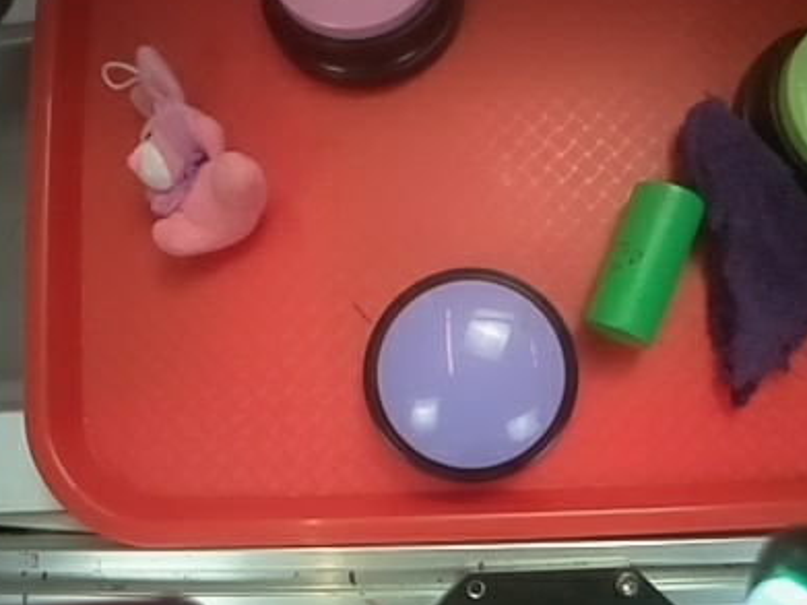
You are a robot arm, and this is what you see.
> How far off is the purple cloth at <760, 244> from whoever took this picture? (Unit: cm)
26.7 centimeters
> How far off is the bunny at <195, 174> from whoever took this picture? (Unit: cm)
26.1 centimeters
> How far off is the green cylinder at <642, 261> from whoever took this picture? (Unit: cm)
26.3 centimeters
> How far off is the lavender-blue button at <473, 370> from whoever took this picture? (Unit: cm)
25.2 centimeters
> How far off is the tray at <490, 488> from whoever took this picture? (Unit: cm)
28.0 centimeters
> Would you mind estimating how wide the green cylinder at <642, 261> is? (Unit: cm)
2.9 centimeters
